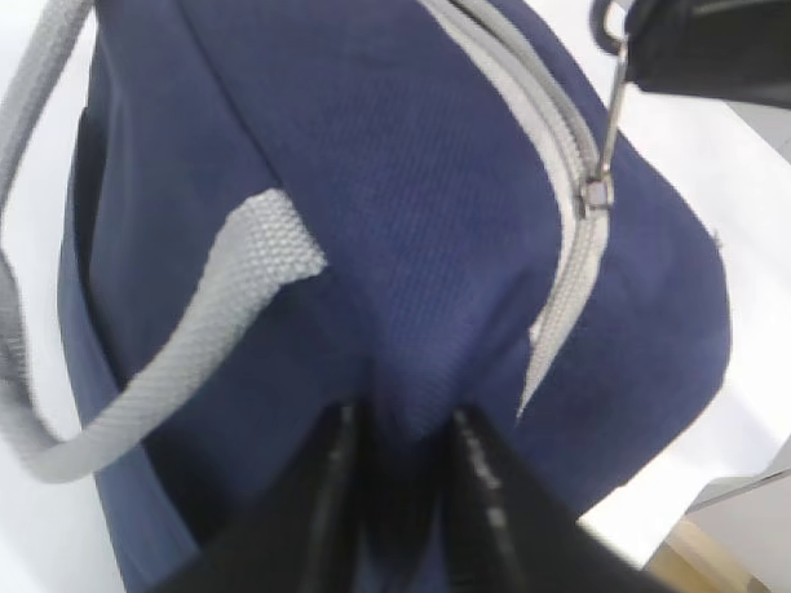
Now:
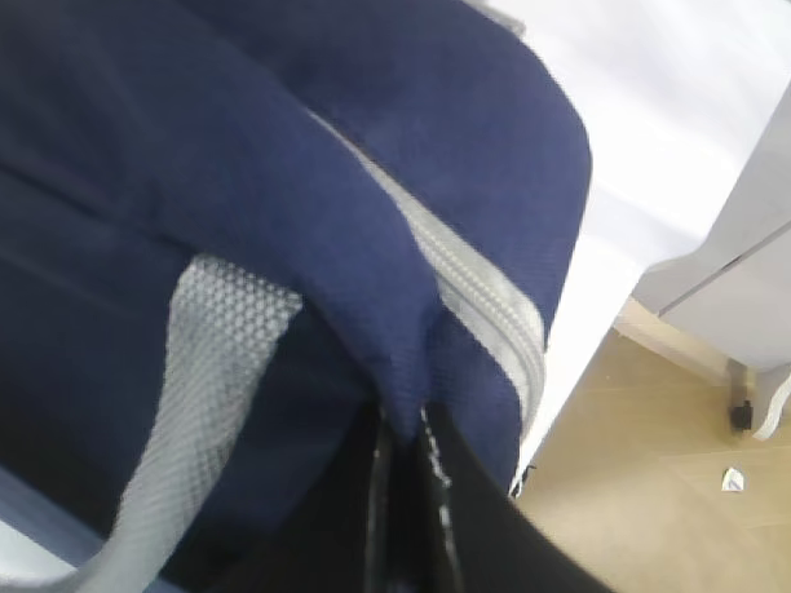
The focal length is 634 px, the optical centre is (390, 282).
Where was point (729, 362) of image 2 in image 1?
[752, 581]
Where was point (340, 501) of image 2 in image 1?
on the gripper
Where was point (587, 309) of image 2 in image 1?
[645, 510]
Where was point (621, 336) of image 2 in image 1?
hidden
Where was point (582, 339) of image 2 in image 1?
[636, 541]
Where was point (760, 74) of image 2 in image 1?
out of view
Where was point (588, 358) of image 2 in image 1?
[640, 564]
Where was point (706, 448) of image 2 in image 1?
out of view
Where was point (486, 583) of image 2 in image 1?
on the gripper
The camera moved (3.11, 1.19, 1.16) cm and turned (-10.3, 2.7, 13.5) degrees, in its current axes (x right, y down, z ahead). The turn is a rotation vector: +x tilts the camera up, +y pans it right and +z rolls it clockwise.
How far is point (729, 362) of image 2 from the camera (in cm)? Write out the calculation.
Match in image 1: (752, 581)
Lens distortion: small
Corrected for the turn = (752, 581) rotated by (10.3, -2.7, -13.5) degrees = (738, 367)
Disparity in x = 738 - 729 = 9 px, too small to triangulate
Depth ≈ 136.7 cm
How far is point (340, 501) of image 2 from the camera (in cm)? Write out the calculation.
Match in image 1: it moves with the camera, so can't triangulate
Depth ≈ 8.3 cm
